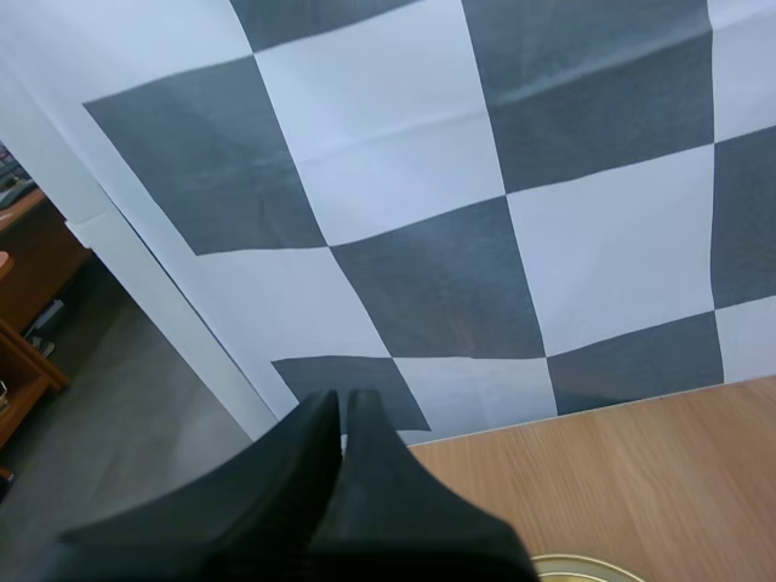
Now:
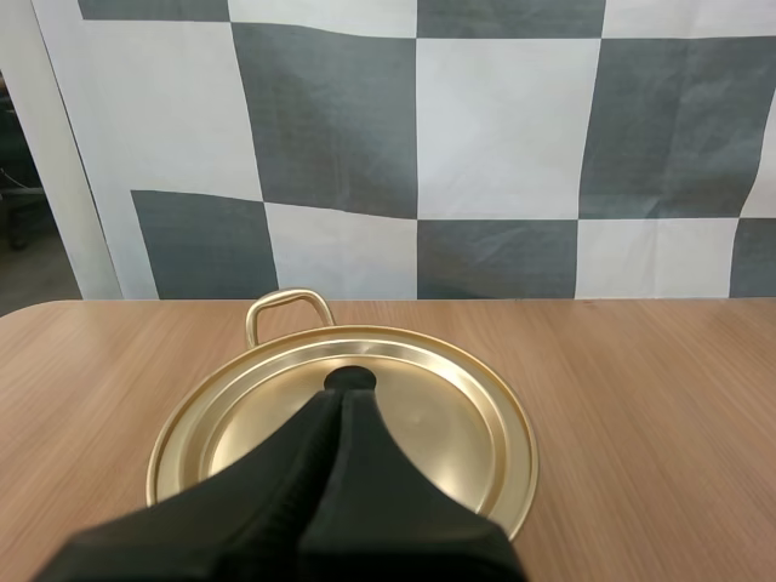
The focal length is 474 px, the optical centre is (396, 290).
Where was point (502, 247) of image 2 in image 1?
[636, 355]
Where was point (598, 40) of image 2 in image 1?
[710, 146]
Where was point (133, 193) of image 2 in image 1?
[274, 363]
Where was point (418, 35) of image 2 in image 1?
[508, 191]
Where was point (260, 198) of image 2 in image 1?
[387, 355]
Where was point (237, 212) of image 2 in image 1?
[368, 365]
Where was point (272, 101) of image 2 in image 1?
[381, 287]
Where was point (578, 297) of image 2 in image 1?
[728, 381]
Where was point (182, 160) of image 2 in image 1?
[310, 337]
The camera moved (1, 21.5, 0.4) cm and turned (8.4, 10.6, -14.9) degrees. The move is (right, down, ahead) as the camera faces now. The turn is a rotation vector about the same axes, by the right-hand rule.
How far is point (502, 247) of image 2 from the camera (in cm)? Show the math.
Same point in image 1: (636, 355)
Lens distortion: small
With the camera's turn undone = (636, 355) rotated by (-8.4, -10.6, 14.9) degrees = (510, 468)
Disparity in y = 468 - 247 = 221 px
Pixels from centre = 468 - 290 = 178 px
Depth = (focal length · move down - pixels from centre · move ahead) / disparity = (474 · 21.5 - 178 · 0.4) / 221 = (10191 - 71.2) / 221 = 10119.8 / 221 = 45.8 cm
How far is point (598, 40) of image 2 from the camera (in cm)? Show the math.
Same point in image 1: (710, 146)
Lens distortion: small
With the camera's turn undone = (710, 146) rotated by (-8.4, -10.6, 14.9) degrees = (607, 293)
Disparity in y = 293 - 40 = 253 px
Pixels from centre = 293 - 290 = 3 px
Depth = (focal length · move down - pixels from centre · move ahead) / disparity = (474 · 21.5 - 3 · 0.4) / 253 = (10191 - 1.2) / 253 = 10189.8 / 253 = 40.3 cm
